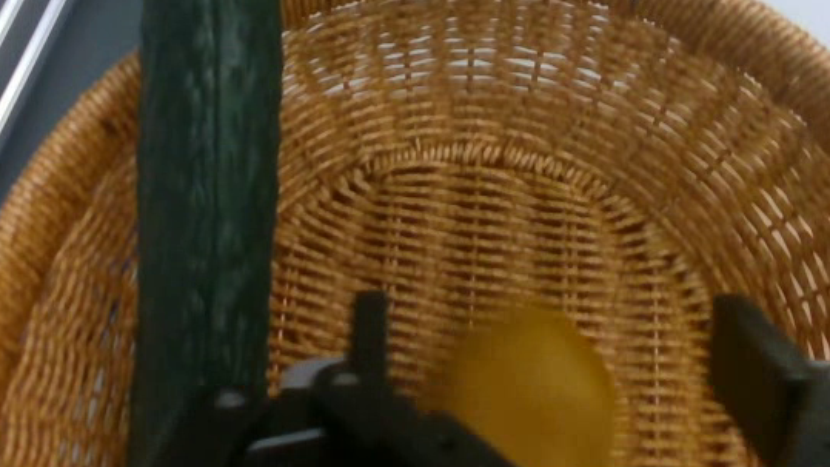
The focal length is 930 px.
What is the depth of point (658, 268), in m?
0.309
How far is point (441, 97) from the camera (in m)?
0.325
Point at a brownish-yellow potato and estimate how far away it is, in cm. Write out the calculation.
Position in the image: (527, 383)
Endpoints: (465, 339), (611, 438)
Span in the image = √((611 - 465)² + (438 - 339)²) = 176 px
True span ≈ 5.4 cm
Distance = focal length · true span / span in the image = 930 · 5.4 / 176 = 28.5 cm
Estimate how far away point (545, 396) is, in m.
0.288
